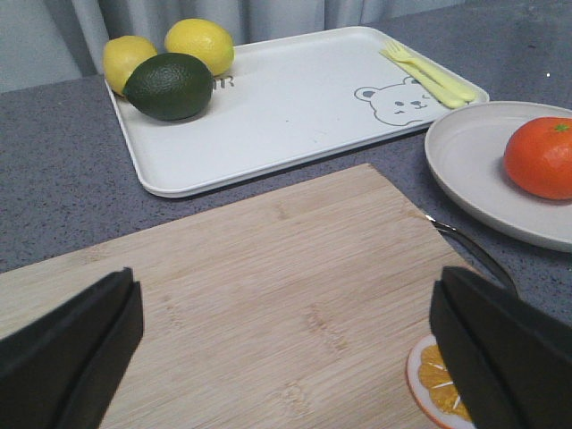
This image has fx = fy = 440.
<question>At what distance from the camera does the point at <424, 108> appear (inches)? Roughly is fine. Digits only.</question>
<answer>19</answer>
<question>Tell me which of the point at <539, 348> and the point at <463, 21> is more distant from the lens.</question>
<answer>point at <463, 21></answer>
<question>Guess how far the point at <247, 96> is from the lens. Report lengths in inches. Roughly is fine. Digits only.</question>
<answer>20</answer>
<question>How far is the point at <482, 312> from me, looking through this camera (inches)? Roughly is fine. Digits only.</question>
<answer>3</answer>
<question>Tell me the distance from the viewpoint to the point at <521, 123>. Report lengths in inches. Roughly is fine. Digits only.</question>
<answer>17</answer>
